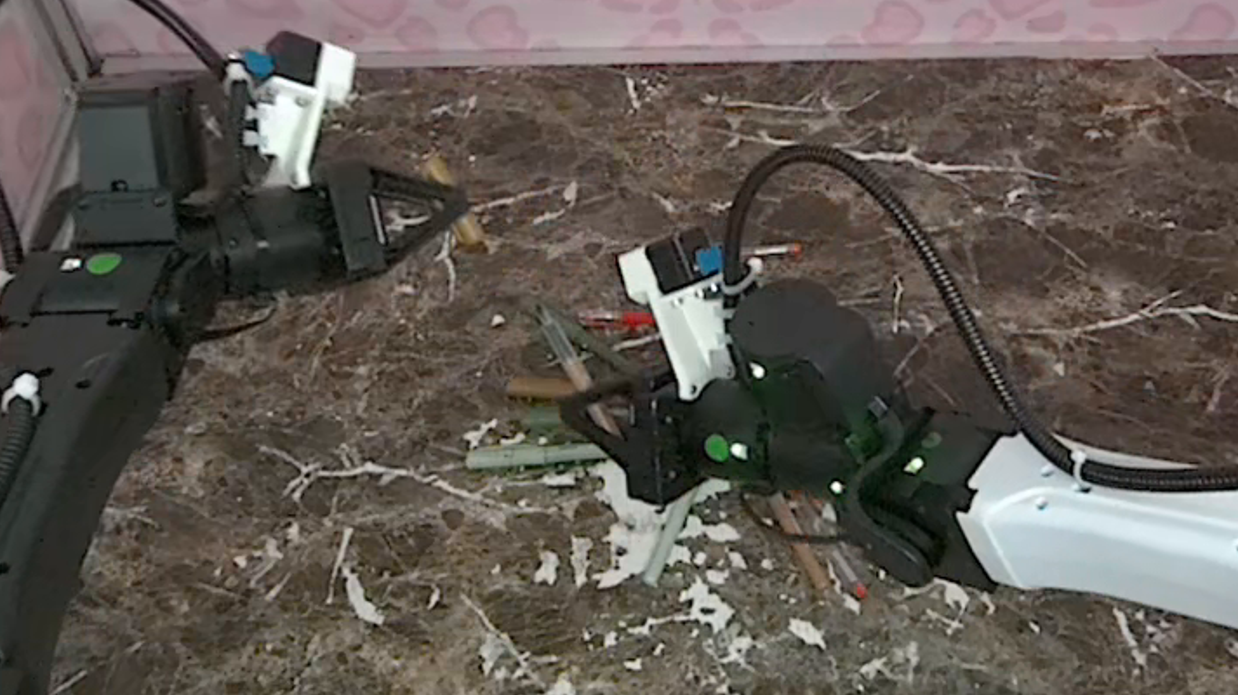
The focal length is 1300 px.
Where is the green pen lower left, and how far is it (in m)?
(515, 454), 0.963 m
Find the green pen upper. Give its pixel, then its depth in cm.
(647, 374), 75.4 cm
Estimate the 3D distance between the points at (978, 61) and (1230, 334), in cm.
33.7
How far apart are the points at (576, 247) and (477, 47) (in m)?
0.271
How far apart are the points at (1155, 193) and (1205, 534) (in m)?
0.654
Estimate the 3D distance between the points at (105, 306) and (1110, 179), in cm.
86.1
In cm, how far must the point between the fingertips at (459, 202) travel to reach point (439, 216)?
2.4
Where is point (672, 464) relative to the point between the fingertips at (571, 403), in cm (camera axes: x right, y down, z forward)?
6.1, 1.9, -8.4
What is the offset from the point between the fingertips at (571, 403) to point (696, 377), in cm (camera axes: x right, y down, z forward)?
7.5, -2.8, -7.4
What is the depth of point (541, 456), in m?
0.962
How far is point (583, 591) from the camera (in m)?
0.907
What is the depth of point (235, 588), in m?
0.910
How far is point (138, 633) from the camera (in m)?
0.889
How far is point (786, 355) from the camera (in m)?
0.641
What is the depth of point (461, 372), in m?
1.022
